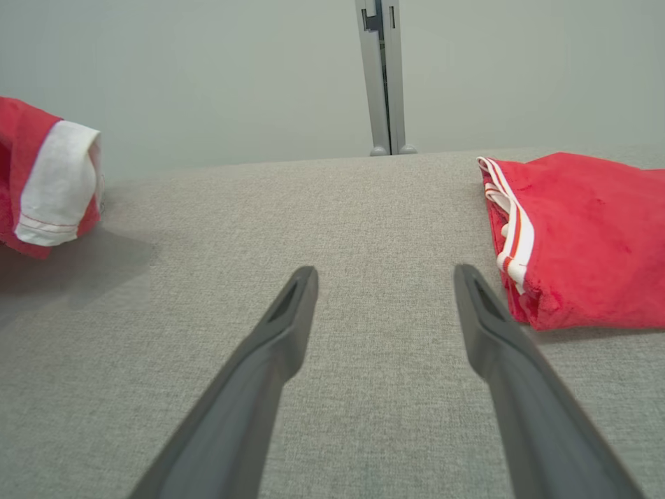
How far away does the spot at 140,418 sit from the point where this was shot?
204 millimetres
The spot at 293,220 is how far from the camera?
326 millimetres
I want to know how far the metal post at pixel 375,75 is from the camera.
695 millimetres
